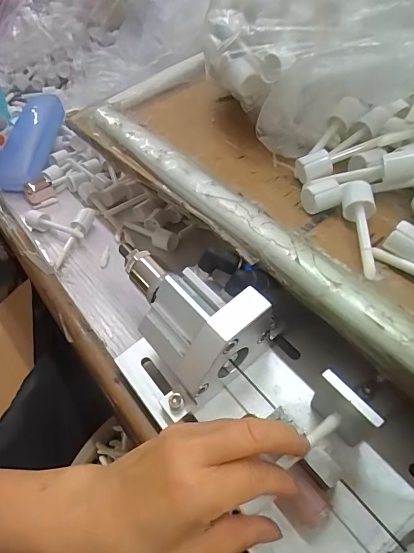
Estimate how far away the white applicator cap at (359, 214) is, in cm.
26.0
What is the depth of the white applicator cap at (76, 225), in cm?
42.5
